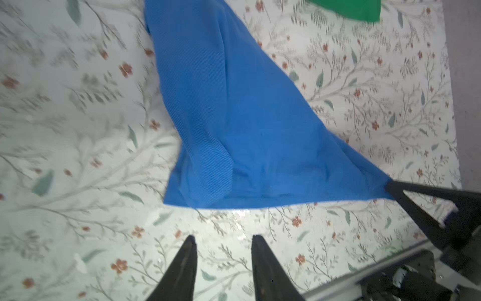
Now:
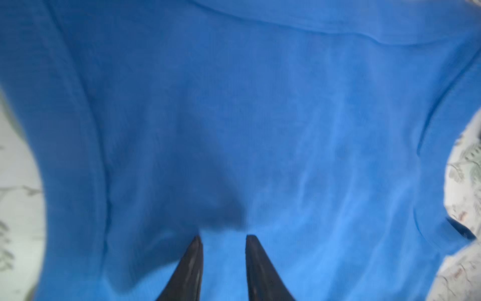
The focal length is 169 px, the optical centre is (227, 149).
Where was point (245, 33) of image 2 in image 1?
out of view
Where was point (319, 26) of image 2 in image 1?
out of view
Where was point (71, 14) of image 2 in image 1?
out of view
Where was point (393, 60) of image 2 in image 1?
out of view
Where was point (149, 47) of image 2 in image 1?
out of view
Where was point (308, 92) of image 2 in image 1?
out of view
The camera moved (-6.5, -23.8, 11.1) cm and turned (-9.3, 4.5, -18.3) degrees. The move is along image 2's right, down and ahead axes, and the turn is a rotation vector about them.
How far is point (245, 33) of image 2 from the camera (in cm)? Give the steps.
In image 1: out of view, so can't triangulate
Estimated depth ≈ 8.6 cm
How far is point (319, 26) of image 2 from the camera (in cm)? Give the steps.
In image 1: out of view, so can't triangulate
Estimated depth ≈ 9.4 cm
